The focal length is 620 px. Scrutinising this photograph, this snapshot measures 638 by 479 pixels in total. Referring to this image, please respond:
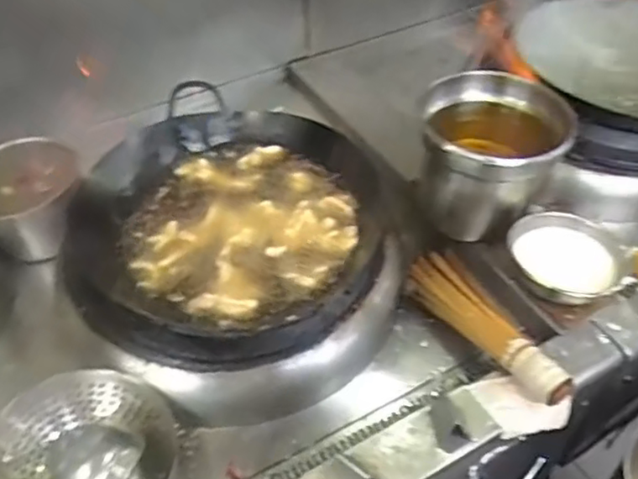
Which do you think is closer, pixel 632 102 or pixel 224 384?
pixel 224 384

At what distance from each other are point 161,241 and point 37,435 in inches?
11.79

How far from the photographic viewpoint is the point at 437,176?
97.7cm

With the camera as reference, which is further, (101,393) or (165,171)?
(165,171)

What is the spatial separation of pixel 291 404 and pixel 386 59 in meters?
0.854

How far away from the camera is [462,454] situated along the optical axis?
0.794 m

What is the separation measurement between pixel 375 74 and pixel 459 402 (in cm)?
84.3

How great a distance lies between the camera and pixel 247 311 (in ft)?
2.633

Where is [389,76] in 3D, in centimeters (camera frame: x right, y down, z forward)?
(16.4, -37.7, 144.2)

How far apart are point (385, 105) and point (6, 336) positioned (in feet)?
2.736

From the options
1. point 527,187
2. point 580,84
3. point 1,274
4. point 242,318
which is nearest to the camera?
point 242,318

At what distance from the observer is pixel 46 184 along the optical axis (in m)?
1.062

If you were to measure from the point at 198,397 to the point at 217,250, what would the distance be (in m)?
0.203

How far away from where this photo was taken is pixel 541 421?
2.727 ft

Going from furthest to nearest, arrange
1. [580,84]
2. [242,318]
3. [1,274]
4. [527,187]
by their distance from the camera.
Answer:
[580,84]
[1,274]
[527,187]
[242,318]

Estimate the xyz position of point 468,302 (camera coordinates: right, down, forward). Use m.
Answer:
(0.221, 0.094, 0.923)

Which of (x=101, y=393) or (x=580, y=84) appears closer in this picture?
(x=101, y=393)

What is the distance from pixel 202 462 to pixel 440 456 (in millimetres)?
320

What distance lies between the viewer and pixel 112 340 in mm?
867

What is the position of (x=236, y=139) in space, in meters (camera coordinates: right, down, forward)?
(-0.140, -0.169, 1.061)

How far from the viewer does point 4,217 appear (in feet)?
3.395

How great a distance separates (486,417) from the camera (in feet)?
2.703

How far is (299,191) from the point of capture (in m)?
0.964
